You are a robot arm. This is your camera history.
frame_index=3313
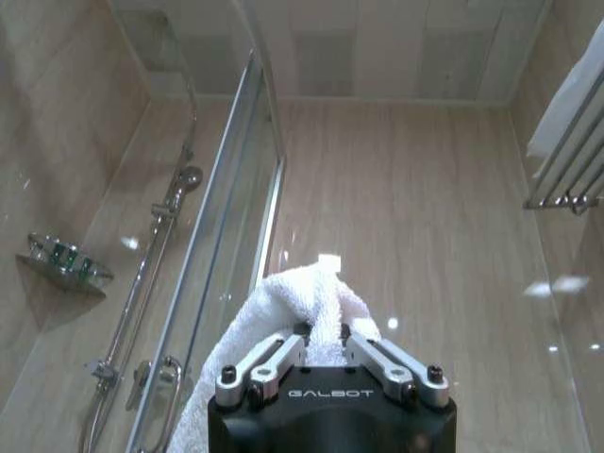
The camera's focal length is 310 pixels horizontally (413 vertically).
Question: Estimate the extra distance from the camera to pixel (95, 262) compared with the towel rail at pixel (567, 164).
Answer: My estimate is 43 cm.

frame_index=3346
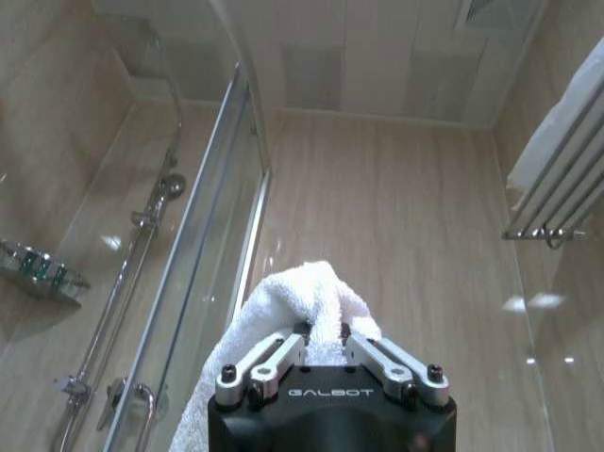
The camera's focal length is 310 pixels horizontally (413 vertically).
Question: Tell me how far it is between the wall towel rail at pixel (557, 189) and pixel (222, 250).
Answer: Somewhere around 100 cm.

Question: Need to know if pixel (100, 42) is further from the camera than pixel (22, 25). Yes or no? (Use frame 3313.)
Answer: Yes

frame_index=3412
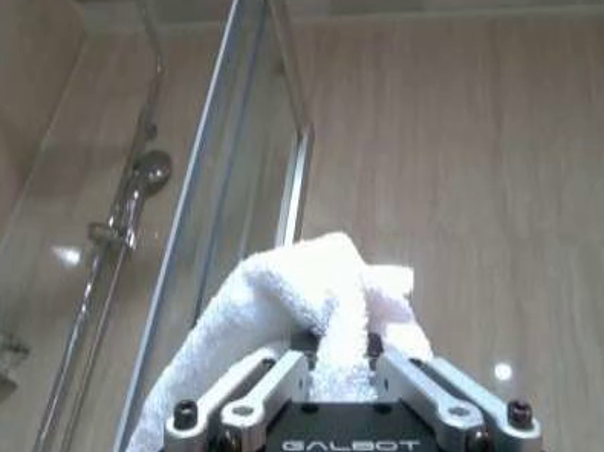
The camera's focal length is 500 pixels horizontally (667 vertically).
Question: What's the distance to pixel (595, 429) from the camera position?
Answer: Looks like 99 cm.

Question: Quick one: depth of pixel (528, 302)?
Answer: The camera is 111 cm from pixel (528, 302).

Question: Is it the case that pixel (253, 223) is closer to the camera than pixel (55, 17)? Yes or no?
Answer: Yes

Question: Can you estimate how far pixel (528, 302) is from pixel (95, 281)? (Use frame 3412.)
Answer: roughly 105 cm

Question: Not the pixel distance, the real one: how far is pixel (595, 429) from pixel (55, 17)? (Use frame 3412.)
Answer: About 170 cm.

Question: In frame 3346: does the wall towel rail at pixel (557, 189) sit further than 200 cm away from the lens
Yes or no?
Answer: No

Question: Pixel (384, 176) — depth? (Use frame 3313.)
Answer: 141 cm from the camera.

